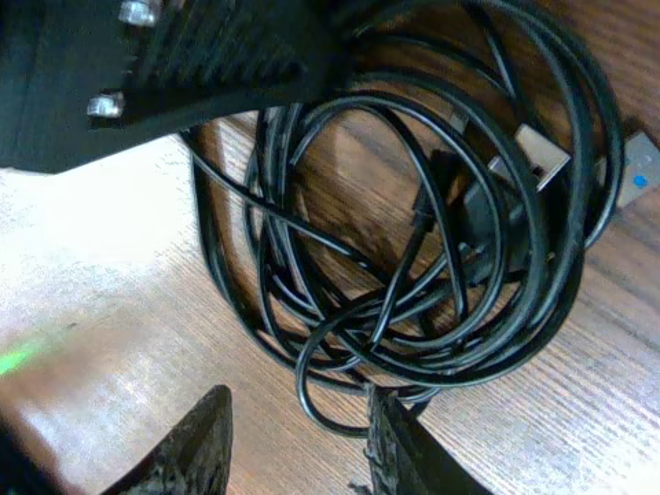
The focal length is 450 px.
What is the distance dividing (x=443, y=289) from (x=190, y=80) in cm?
8.6

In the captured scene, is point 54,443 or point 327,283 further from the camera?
point 54,443

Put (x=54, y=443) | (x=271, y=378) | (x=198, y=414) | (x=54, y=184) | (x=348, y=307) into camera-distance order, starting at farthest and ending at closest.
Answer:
(x=54, y=443)
(x=54, y=184)
(x=271, y=378)
(x=348, y=307)
(x=198, y=414)

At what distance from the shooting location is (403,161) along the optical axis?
132mm

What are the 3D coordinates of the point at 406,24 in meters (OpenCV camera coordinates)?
(0.021, -0.061, 0.121)

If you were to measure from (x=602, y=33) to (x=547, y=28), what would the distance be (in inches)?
0.58

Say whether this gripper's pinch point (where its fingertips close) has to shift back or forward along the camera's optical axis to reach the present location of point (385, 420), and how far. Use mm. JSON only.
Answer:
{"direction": "back", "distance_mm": 17}

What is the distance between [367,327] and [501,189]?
2.31 inches

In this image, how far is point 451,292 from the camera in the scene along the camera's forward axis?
12.9 cm

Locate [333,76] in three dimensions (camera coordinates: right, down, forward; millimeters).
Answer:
(1, -46, 120)

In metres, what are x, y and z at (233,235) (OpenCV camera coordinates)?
(-0.037, -0.004, 0.169)

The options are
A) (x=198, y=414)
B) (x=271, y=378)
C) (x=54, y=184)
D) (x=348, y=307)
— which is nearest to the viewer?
(x=198, y=414)

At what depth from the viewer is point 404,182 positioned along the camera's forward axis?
5.27 inches

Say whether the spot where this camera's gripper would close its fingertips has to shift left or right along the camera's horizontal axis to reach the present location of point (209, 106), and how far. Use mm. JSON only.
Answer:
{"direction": "left", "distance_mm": 21}

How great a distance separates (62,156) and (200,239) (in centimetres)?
9.3

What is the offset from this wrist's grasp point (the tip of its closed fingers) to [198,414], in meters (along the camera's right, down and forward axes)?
(-0.017, -0.005, -0.018)

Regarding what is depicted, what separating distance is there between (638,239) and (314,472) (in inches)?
5.72

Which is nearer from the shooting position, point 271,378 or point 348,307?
point 348,307

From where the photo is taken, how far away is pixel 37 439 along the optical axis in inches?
11.79

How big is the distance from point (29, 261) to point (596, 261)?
26.6cm

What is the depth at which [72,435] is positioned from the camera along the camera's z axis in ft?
0.899

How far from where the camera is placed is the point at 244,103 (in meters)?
0.105

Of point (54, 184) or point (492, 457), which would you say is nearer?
point (492, 457)

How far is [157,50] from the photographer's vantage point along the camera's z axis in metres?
0.079

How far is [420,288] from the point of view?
13.1 cm

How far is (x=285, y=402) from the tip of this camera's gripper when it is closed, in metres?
0.092

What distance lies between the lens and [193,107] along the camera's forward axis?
95 millimetres
